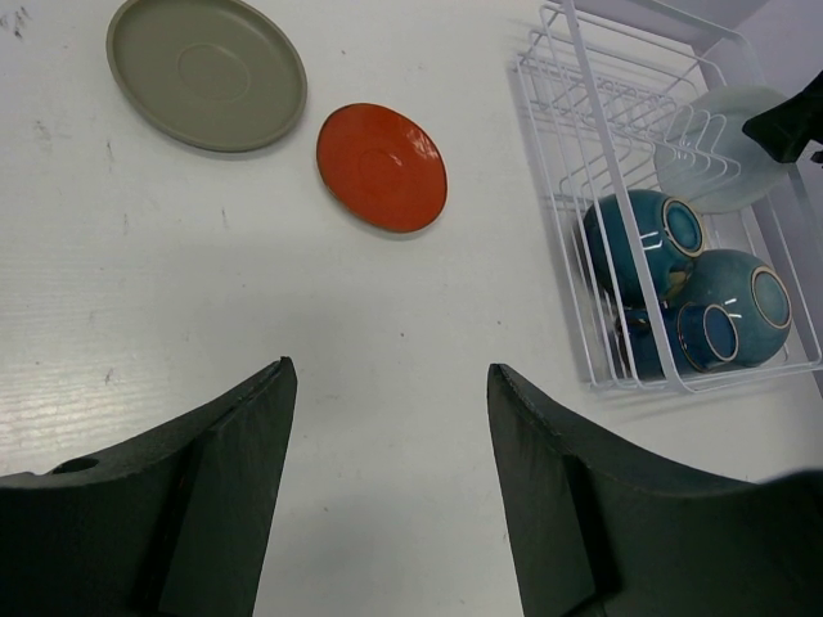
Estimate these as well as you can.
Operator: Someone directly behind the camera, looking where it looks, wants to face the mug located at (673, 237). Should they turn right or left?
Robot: Right.
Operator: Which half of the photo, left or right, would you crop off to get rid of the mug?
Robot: Right.
